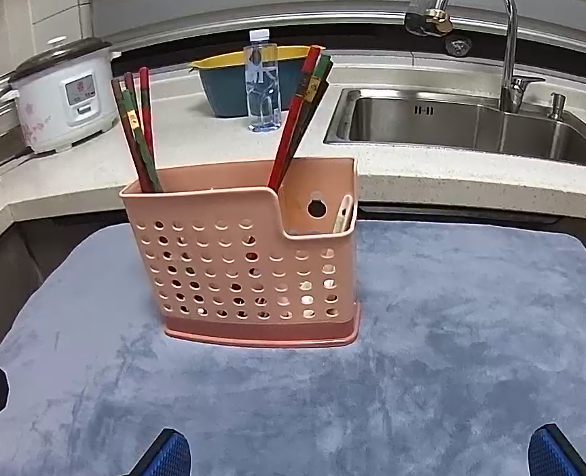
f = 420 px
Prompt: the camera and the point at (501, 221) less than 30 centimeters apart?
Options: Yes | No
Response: No

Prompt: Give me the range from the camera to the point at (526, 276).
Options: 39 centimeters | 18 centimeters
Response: 39 centimeters

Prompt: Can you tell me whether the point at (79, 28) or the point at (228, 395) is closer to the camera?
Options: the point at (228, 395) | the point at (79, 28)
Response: the point at (228, 395)

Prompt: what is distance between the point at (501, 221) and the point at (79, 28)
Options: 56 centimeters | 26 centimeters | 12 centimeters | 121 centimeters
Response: 121 centimeters

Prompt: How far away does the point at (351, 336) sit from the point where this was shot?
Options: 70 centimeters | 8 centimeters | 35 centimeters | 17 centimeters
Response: 35 centimeters

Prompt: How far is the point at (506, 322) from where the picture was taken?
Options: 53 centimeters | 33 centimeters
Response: 33 centimeters

